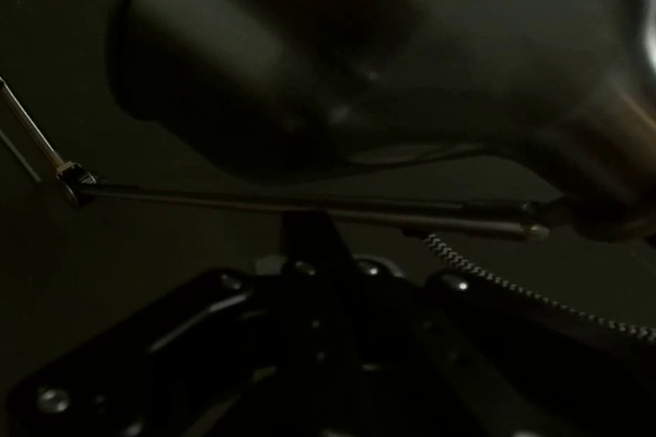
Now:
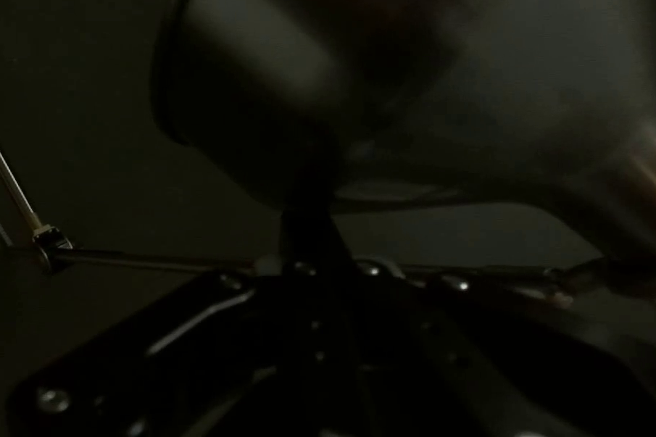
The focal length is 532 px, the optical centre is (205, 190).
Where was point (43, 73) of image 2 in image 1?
[46, 10]
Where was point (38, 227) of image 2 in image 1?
[60, 164]
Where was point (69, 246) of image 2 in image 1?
[92, 180]
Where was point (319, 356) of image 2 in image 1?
on the gripper
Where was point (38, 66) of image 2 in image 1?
[41, 3]
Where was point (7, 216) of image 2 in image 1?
[33, 156]
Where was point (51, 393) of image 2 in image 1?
on the gripper
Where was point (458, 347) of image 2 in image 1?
on the gripper
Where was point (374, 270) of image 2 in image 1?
on the gripper
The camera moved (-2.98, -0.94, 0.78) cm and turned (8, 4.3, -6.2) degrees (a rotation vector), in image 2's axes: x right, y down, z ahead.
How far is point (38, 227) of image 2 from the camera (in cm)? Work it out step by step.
Match in image 1: (60, 164)
Lens distortion: small
Corrected for the turn = (60, 164) rotated by (-8, -4.3, 6.2) degrees = (16, 220)
Disparity in x = 16 - 38 = -22 px
Pixels from centre = 16 - 205 = -189 px
Depth = (focal length · move right - pixels from centre · move ahead) / disparity = (532 · (-2.98) - (-189) · 0.78) / (-22) = (-1585.36 - (-147.42)) / (-22) = -1437.94 / (-22) = 65.4 cm
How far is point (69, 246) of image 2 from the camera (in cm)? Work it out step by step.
Match in image 1: (92, 180)
Lens distortion: small
Corrected for the turn = (92, 180) rotated by (-8, -4.3, 6.2) degrees = (46, 240)
Disparity in x = 46 - 69 = -23 px
Pixels from centre = 46 - 205 = -159 px
Depth = (focal length · move right - pixels from centre · move ahead) / disparity = (532 · (-2.98) - (-159) · 0.78) / (-23) = (-1585.36 - (-124.02)) / (-23) = -1461.34 / (-23) = 63.5 cm
